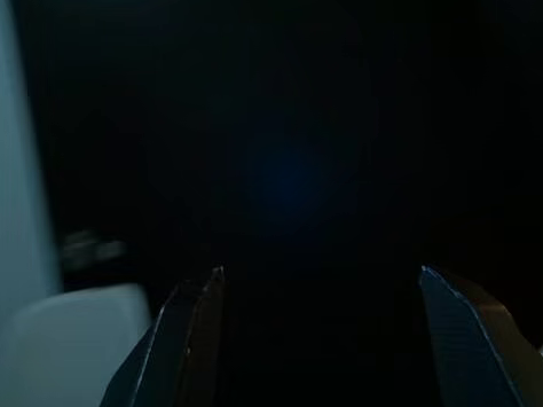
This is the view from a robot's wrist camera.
| depth at point (487, 375) (millimeters) | 73 |
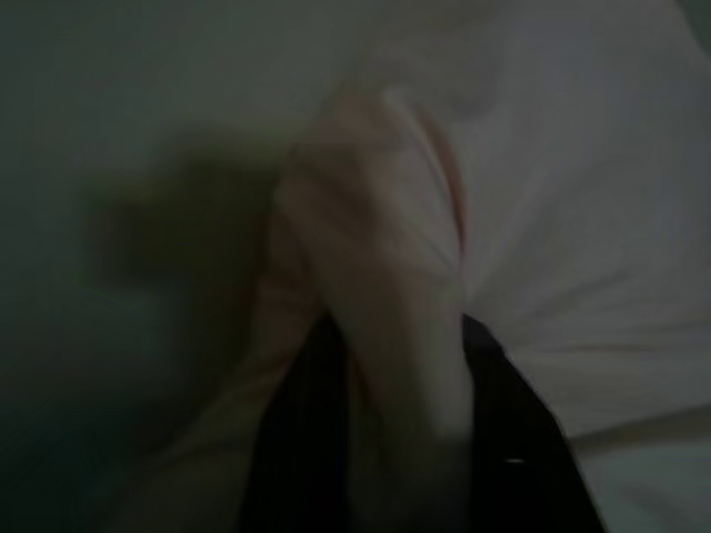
| depth at point (390, 254) (millimeters) | 83 |
